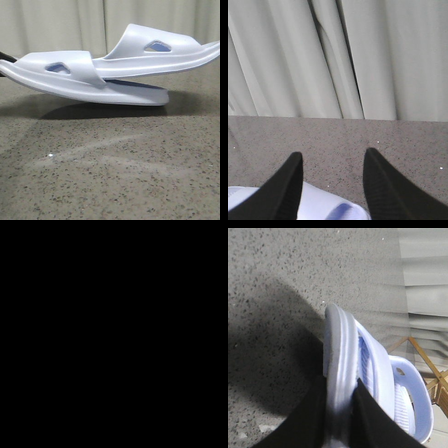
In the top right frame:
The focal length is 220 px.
Query: Along the approach vector, what's the offset from the TCP to the slipper at [323, 206], in inches? A rough figure will do. Reply in plain English.
Result: 5 inches in the pointing direction.
Query: is the slipper at [323, 206] left of the jaws
Yes or no?
Result: Yes
Query: For alignment with the slipper at [323, 206], how much vertical motion in the tool frame does the gripper need, in inches? A rough figure will do. Reply in plain English.
Result: Move 6 inches down.
